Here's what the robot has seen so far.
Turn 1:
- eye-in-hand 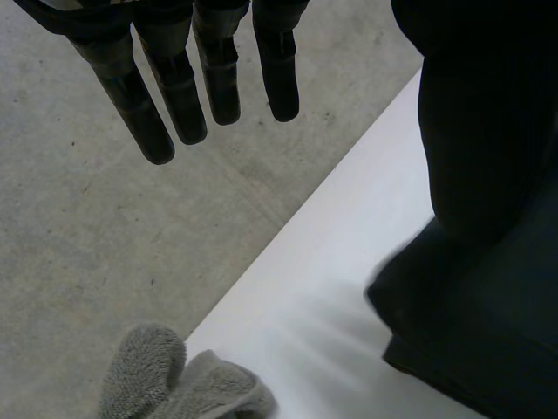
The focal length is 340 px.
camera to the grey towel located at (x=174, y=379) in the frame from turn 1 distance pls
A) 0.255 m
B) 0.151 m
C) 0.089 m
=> A
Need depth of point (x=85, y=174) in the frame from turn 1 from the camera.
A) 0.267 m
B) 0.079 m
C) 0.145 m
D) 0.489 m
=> D
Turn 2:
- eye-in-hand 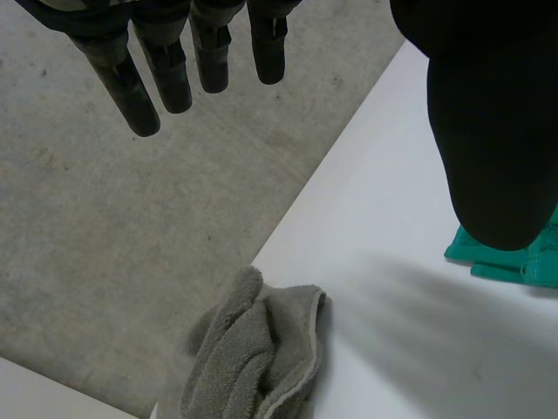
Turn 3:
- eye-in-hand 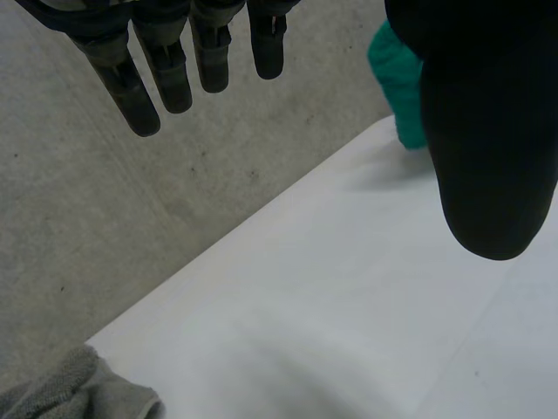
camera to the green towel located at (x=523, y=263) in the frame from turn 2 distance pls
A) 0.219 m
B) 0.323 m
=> A
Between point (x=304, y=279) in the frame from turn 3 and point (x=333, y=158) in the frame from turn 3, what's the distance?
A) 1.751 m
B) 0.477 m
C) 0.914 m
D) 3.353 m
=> B
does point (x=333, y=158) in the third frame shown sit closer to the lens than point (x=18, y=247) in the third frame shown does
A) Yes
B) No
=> B
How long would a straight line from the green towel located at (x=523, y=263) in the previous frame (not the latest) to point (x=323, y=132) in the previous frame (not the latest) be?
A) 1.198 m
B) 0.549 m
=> B
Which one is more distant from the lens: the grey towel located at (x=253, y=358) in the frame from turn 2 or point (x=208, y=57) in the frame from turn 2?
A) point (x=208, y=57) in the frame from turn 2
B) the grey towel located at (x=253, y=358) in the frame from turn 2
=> B
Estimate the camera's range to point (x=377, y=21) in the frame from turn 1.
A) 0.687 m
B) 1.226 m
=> A
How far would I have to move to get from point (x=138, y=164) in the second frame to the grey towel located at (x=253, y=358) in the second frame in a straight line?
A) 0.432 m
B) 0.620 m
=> A
